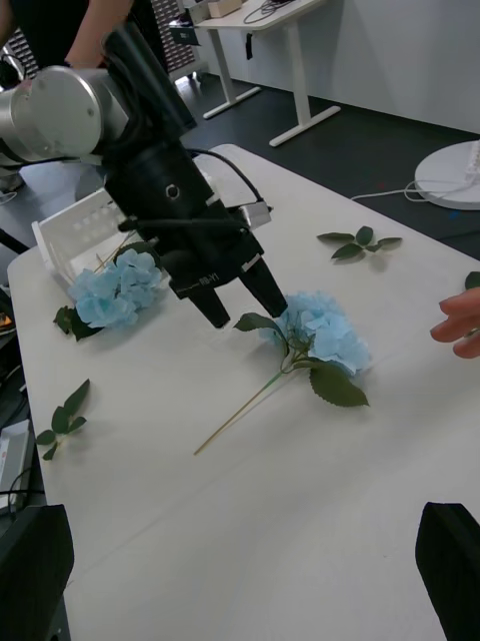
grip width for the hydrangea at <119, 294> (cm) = 11.6
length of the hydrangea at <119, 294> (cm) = 16.9
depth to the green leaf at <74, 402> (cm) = 64.7
